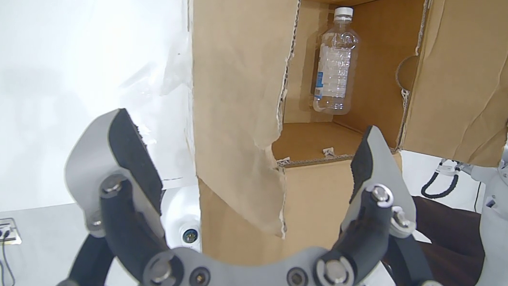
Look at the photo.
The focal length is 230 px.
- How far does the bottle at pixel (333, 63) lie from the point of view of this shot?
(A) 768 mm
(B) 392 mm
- (B)
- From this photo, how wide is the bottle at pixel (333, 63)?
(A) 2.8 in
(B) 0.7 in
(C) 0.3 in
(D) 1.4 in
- (A)
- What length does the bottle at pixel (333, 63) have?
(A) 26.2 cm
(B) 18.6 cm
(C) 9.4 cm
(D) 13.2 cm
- (B)
